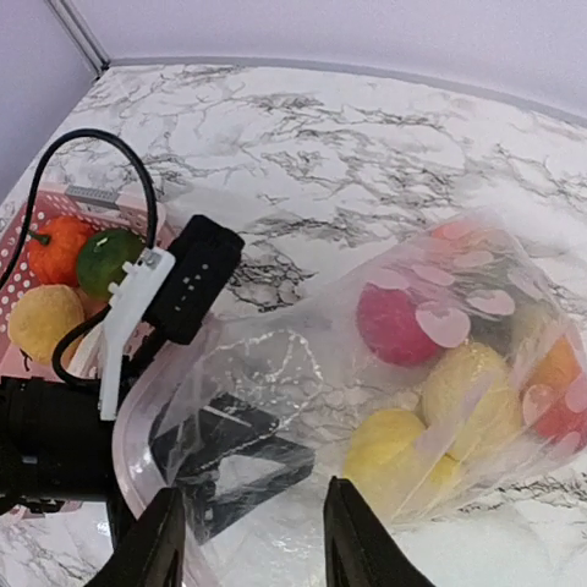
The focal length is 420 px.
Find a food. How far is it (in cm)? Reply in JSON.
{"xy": [109, 250], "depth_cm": 37.8}
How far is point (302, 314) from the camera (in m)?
0.351
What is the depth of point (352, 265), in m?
0.361
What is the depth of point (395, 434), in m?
0.240
